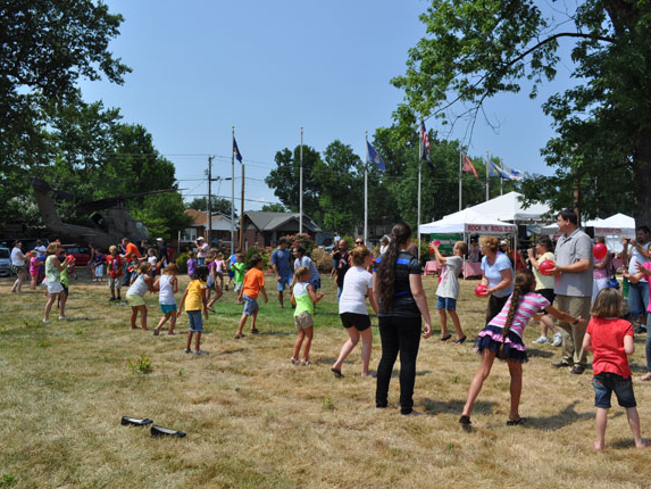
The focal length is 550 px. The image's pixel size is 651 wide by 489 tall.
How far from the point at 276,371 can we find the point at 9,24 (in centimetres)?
2408

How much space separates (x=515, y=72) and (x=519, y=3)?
1.62 metres

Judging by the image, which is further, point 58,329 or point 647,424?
point 58,329

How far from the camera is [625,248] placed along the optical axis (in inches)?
450

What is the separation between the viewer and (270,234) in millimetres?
73085

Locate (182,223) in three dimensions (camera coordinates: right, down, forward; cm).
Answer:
(-1569, -230, 6061)

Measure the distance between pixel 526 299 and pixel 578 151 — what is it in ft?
28.4

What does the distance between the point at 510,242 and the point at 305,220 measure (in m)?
41.9

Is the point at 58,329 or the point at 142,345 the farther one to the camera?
the point at 58,329

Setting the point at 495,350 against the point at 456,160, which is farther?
the point at 456,160

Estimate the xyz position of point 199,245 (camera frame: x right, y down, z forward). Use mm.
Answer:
(-4932, 23, 21625)

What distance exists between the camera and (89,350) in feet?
30.2

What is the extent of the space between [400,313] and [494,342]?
93cm

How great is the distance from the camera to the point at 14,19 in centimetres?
2440

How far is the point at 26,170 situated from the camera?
3296cm

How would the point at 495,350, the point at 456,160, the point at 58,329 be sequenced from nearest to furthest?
the point at 495,350 → the point at 58,329 → the point at 456,160

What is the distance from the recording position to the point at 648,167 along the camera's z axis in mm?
12345

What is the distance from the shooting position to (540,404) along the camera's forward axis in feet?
20.2

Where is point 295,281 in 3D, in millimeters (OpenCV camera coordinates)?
(-452, 565, 8447)

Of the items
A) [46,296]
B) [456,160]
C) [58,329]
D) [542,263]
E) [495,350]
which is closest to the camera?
[495,350]

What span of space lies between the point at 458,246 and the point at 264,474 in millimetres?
6403

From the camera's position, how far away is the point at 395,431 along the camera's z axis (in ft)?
17.0

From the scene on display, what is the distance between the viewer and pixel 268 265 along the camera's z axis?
1151 inches
